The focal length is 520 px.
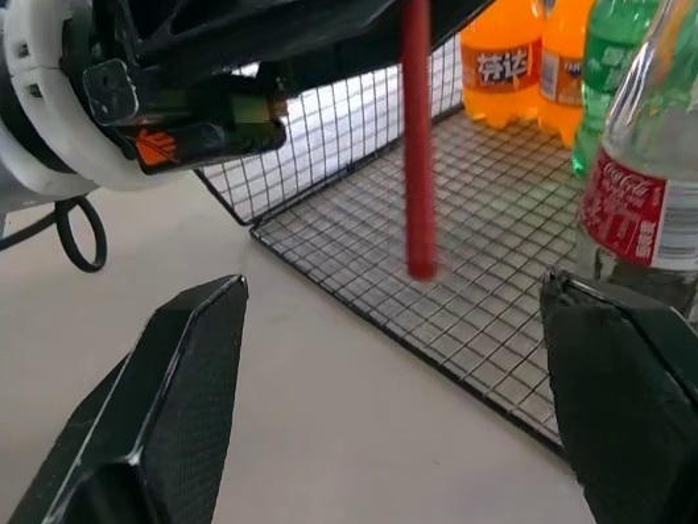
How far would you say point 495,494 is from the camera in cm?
20.2

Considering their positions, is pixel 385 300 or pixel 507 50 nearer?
pixel 385 300

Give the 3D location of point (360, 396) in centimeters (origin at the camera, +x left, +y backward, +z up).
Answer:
(-0.5, -24.1, -6.2)

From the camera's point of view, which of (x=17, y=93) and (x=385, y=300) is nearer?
(x=17, y=93)

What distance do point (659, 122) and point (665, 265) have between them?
5.0 cm

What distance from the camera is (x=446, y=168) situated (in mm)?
371

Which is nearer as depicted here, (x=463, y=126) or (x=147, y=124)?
(x=147, y=124)

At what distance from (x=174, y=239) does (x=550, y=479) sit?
26.5 cm

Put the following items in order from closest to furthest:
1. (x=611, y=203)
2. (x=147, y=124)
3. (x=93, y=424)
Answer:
(x=93, y=424) < (x=147, y=124) < (x=611, y=203)

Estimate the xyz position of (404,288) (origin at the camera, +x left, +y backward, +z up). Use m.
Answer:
(-0.030, -0.285, -0.014)

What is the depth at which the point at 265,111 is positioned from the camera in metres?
0.151

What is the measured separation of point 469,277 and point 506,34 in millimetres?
185

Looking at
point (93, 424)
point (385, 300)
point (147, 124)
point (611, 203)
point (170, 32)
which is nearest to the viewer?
point (93, 424)

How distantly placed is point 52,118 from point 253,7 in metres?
0.079

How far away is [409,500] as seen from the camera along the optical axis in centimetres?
20.4

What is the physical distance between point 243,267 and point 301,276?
1.57 inches

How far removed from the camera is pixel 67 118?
0.439 feet

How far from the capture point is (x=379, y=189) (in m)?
0.358

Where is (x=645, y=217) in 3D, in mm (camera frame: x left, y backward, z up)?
(-101, -177, 15)

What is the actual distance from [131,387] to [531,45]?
0.369 meters

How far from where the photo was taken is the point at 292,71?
14.8 centimetres

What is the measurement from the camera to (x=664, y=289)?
18.9 centimetres

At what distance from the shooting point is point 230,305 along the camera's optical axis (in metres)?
0.091
